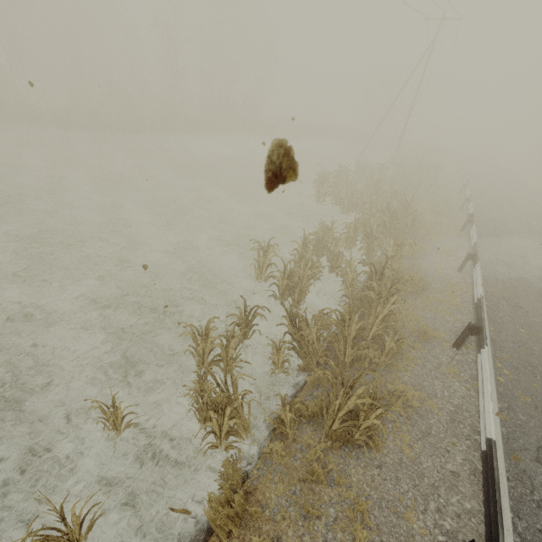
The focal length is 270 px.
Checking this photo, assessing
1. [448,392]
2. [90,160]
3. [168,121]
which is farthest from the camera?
[168,121]

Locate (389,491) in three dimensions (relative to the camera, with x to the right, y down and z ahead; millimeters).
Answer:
(1972, 3682, 4523)

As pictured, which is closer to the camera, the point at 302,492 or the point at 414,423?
the point at 302,492

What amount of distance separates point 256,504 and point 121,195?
1490 centimetres

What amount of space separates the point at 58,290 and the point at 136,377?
165 inches

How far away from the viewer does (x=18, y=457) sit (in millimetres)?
4645

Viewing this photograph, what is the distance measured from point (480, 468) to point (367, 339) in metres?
3.21

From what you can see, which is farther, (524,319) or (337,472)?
(524,319)

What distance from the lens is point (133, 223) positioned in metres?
12.2

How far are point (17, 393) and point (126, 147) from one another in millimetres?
21598

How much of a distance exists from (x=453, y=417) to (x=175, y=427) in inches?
229

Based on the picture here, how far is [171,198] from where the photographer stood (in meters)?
15.0

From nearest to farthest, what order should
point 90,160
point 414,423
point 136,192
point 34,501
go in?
point 34,501, point 414,423, point 136,192, point 90,160

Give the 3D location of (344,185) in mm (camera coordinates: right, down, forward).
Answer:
(4642, -5393, 17172)

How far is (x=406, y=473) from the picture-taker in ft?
15.7

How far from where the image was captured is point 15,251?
30.2ft

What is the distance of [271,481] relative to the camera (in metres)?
4.48

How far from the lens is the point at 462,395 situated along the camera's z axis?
6234 mm

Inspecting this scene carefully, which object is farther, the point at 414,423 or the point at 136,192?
the point at 136,192

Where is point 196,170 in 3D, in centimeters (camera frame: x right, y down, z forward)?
(-538, -729, 1969)

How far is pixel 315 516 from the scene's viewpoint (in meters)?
4.13
